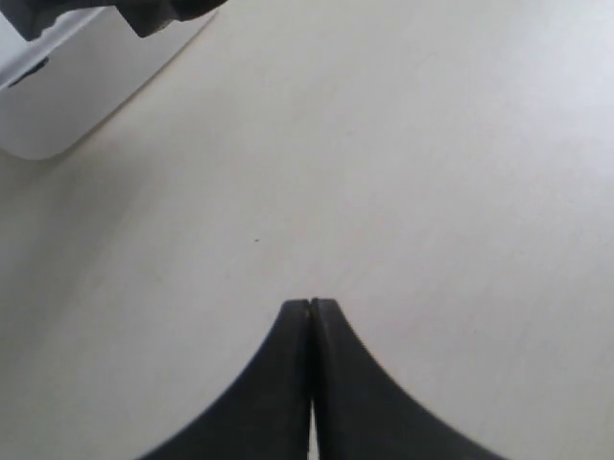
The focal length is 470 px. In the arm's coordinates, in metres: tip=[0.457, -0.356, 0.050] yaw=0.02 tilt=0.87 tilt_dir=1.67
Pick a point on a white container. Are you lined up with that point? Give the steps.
White container: pixel (99, 62)
Where the gripper would land, going straight down: (325, 383)
Error right in the image ≈ -0.119 m
Error up in the image ≈ 0.162 m
Image right, in the arm's axes = (cos(yaw), sin(yaw)) = (cos(0.02), sin(0.02)) = (1.000, 0.020)
Image up, in the arm's axes = (-sin(yaw), cos(yaw)) = (-0.020, 1.000)
Move = error right × image right + error up × image up = -0.119 × (1.000, 0.020) + 0.162 × (-0.020, 1.000) = (-0.122, 0.160) m
Target = tip + move = (0.457, -0.356) + (-0.122, 0.160) = (0.335, -0.196) m
Length of the move = √((-0.122)² + 0.160²) = 0.201 m
Lined up (within 0.02 m)? 0.201 ≥ 0.02, so no
